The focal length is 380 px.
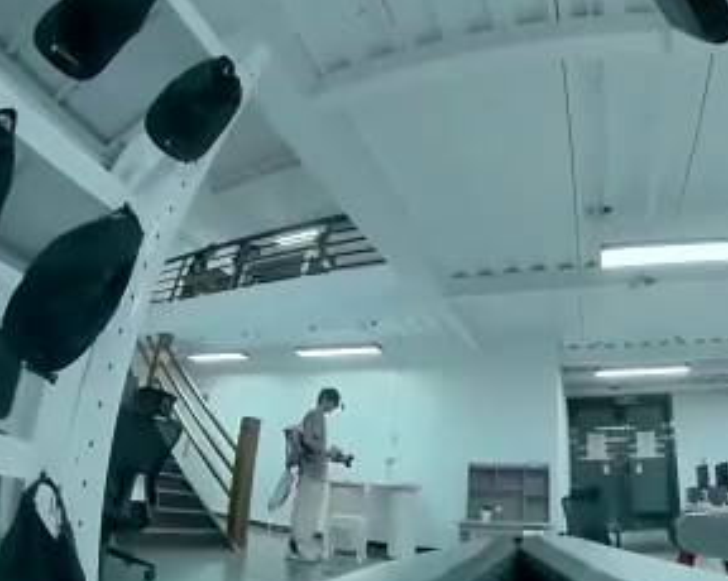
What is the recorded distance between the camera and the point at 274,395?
17.261ft

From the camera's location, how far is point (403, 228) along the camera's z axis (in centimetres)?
292.1

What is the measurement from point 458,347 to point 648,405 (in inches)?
110.81

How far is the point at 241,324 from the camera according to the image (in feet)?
17.966

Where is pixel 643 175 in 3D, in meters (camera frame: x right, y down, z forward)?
(1.705, -0.825, 1.994)

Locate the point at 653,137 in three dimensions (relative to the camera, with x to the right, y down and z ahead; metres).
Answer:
(1.580, -0.981, 1.754)

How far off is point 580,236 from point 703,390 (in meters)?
3.530

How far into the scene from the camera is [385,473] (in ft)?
13.335

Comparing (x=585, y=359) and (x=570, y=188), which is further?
(x=585, y=359)

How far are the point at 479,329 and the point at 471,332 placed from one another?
135 millimetres

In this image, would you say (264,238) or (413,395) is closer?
(413,395)

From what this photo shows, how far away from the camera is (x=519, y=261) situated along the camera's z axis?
313.5 centimetres

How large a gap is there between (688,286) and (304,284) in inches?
161.39

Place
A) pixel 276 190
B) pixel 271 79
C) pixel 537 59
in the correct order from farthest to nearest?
1. pixel 276 190
2. pixel 271 79
3. pixel 537 59

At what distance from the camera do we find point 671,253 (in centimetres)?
189.7

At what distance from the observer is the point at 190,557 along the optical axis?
2.839 metres

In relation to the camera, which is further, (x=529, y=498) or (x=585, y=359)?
(x=585, y=359)

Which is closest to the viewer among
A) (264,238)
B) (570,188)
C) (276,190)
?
(570,188)

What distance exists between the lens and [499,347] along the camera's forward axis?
4.181m

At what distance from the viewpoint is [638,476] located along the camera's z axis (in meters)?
3.611

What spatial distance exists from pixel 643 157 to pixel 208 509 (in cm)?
487.2

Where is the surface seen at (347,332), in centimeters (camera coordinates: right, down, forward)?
(-22.0, 53.3, 509.3)

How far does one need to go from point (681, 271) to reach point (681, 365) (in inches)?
73.77
